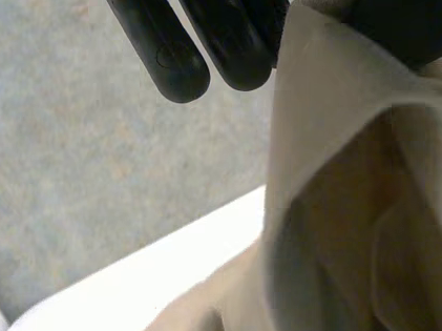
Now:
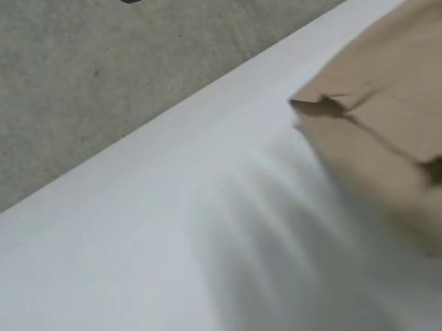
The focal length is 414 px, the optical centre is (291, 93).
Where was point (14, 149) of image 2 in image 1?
[116, 220]
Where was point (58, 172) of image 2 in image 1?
[145, 242]
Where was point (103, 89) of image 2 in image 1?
[189, 178]
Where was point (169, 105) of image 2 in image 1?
[239, 194]
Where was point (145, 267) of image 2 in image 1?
out of view
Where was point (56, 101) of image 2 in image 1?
[152, 184]
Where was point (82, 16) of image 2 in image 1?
[182, 119]
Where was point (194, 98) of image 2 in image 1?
[260, 191]
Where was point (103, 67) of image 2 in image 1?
[192, 160]
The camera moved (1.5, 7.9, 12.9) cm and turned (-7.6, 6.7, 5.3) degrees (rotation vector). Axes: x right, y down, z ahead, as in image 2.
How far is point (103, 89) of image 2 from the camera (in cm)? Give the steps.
In image 1: (189, 178)
Lens distortion: small
Corrected for the turn = (189, 178) rotated by (7.6, -6.7, -5.3) degrees = (145, 135)
Parallax in y = 135 - 89 = 46 px
Pixels from centre = 135 - 93 = 42 px
Depth = (focal length * move down - pixels from centre * move ahead) / parallax = (414 * 7.9 - 42 * 12.9) / 46 = (3270.6 - 541.8) / 46 = 2728.8 / 46 = 59.3 cm
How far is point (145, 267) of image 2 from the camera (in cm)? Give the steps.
In image 1: out of view, so can't triangulate
Depth by eye ≈ 32.6 cm
